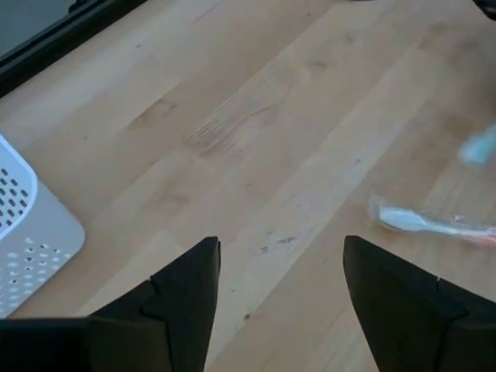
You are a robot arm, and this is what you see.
**Question:** From the tips of the fingers, how far is it to the toothbrush at <401, 218>? Give it in cm. Return JSON.
**Answer:** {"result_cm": 17.6}

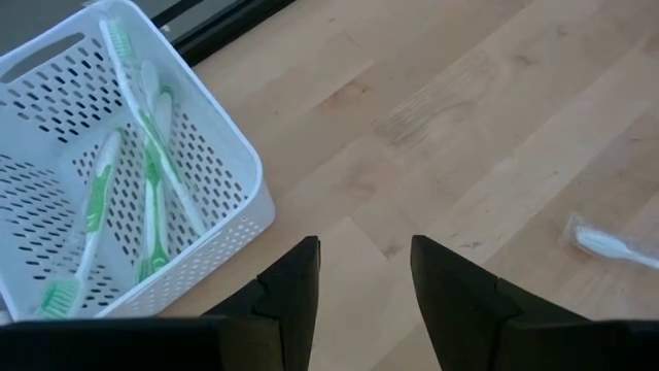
**Question:** From the tips of the fingers, how far is it to the toothbrush at <60, 305>? Give it in cm. Return JSON.
**Answer:** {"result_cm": 16.7}

